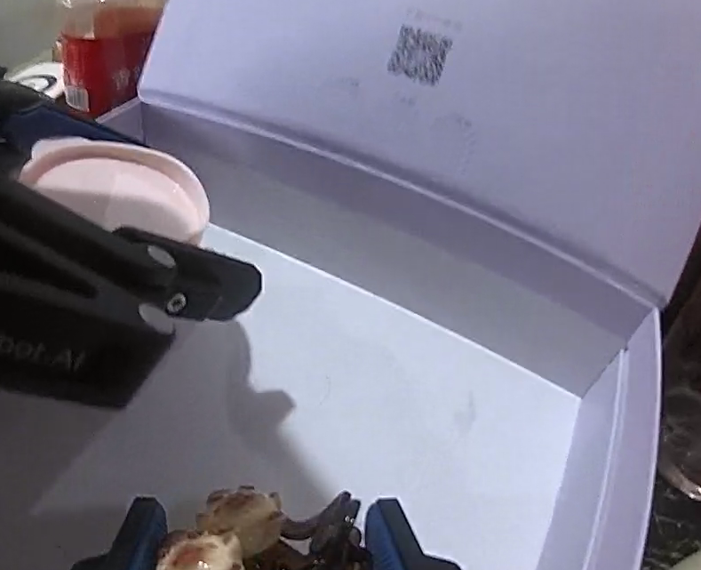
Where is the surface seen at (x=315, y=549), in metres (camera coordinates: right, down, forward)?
(-0.006, 0.053, 0.101)

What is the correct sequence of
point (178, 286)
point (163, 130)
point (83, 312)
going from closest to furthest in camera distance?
point (83, 312) → point (178, 286) → point (163, 130)

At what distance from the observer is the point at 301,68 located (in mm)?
194

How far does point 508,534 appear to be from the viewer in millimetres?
160

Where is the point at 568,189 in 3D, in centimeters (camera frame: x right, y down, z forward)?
(7.5, -3.4, 17.5)

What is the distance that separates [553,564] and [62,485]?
0.514 ft

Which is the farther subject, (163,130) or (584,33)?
(163,130)

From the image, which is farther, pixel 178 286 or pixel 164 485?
pixel 164 485

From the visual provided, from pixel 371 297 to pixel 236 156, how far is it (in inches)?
3.11

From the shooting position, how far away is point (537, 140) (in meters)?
0.18

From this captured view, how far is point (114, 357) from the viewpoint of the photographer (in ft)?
0.27

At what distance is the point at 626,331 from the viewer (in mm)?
181

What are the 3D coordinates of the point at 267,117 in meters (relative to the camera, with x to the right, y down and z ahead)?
(-0.030, -0.064, 0.200)

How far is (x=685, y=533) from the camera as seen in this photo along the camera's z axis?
172mm

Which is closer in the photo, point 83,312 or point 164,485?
point 83,312

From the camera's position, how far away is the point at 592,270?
17.7cm

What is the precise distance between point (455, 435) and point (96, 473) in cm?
12.2

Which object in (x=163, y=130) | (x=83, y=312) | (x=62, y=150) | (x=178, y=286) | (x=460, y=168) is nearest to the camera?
(x=83, y=312)

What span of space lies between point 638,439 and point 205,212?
0.474 ft

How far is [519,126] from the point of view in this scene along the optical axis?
0.18 meters

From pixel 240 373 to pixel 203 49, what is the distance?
13.1 centimetres

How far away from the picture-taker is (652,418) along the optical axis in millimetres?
136

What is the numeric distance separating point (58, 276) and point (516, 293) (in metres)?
0.16
